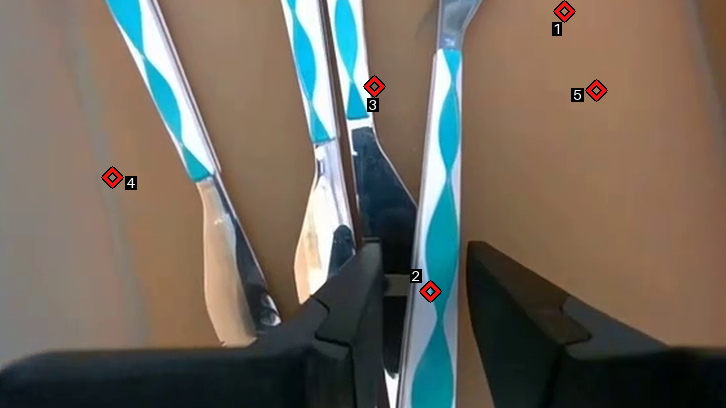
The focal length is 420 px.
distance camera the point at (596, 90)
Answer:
I'd estimate 0.109m.
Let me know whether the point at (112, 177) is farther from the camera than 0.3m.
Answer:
no
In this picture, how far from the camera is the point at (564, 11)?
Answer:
I'd estimate 0.110m.
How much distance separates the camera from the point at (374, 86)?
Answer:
About 0.110m.
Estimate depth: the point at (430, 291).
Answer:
I'd estimate 0.096m.
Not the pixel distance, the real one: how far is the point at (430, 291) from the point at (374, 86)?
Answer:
Around 0.054m, point to point.
